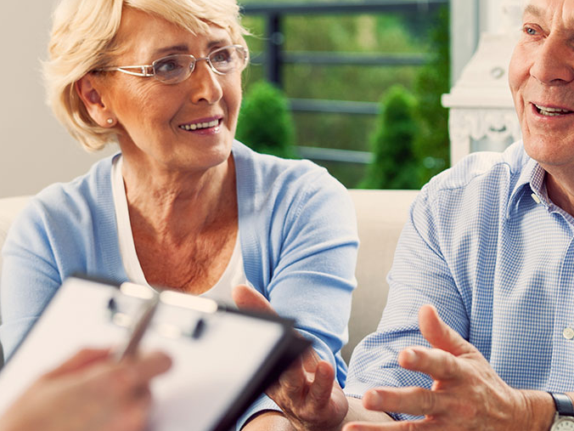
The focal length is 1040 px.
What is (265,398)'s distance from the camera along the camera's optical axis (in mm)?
1697

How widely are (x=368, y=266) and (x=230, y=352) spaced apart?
3.92ft

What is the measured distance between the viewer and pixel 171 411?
0.89 meters

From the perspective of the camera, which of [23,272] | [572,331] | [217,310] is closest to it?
[217,310]

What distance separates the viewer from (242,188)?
1.92 m

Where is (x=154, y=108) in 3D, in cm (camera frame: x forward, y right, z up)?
(187, -24, 19)

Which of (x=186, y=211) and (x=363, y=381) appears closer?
(x=363, y=381)

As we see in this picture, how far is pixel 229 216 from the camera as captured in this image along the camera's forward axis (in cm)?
193

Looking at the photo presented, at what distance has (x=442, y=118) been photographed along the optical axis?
600 centimetres

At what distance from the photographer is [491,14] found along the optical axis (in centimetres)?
444

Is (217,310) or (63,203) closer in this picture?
(217,310)

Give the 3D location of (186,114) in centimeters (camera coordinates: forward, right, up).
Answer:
(187, -18, 18)

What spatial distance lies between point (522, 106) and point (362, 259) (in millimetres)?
606

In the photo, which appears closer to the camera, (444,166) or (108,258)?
(108,258)

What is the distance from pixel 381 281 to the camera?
205 cm

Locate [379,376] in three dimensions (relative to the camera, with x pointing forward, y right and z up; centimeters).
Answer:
(157, 14, -24)

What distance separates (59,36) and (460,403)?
1.19 meters

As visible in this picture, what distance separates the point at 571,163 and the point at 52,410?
36.6 inches

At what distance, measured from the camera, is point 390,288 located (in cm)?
176

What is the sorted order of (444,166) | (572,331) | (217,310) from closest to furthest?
(217,310) → (572,331) → (444,166)

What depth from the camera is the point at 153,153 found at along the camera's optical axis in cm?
190

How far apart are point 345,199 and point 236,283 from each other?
10.7 inches

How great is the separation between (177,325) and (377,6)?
22.7ft
